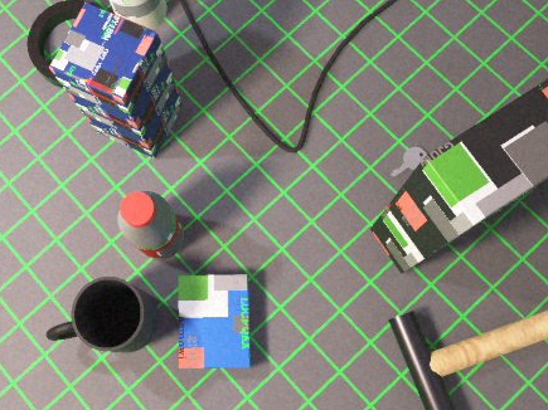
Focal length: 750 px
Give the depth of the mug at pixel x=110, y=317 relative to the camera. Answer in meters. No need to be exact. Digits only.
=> 0.78
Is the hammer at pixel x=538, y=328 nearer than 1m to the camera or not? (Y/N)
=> Y
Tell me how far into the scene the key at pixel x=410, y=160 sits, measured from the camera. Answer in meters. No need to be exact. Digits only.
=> 0.81
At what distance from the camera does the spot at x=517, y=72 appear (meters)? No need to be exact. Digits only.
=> 0.84
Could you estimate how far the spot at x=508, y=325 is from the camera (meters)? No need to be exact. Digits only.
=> 0.77
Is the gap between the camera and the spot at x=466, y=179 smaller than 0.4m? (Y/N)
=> N
